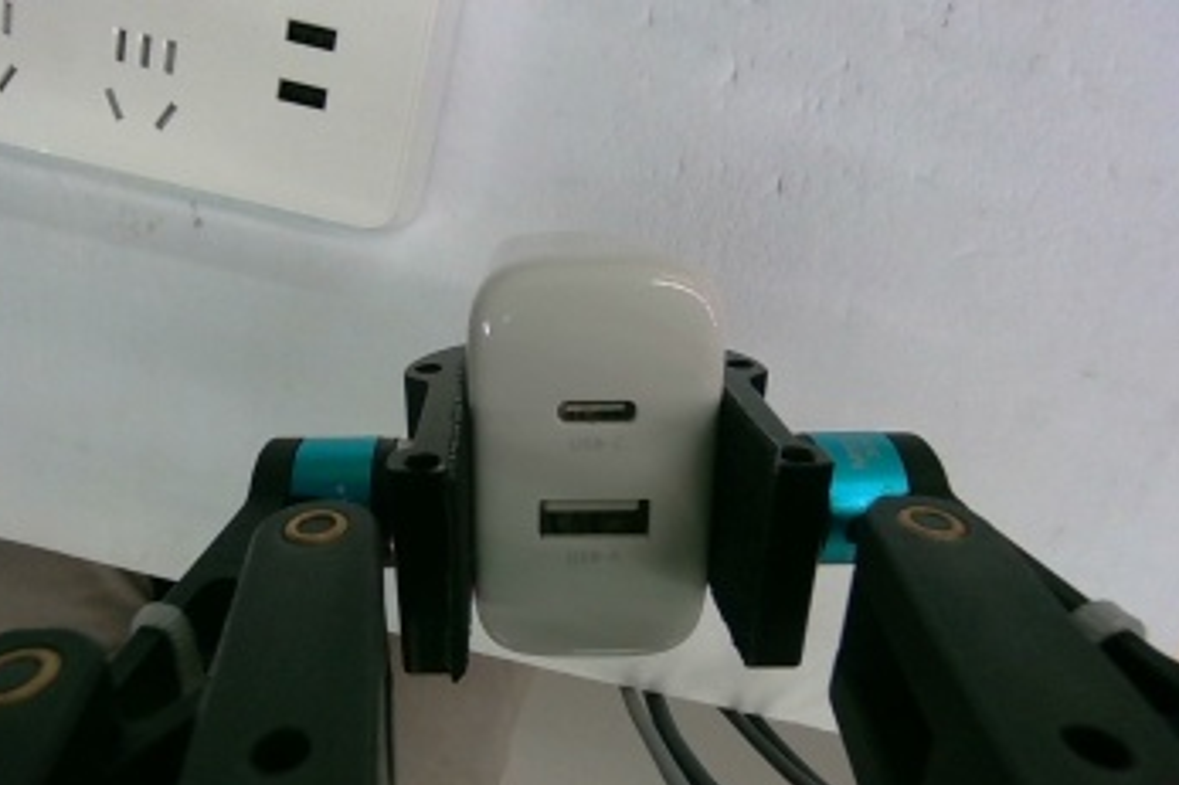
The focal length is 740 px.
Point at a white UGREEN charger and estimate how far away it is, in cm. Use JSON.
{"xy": [592, 348], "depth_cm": 9.5}
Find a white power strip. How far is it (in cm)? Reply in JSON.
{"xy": [253, 100], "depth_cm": 18.3}
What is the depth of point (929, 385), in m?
0.219
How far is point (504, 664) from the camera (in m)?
0.418
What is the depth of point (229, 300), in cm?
22.5
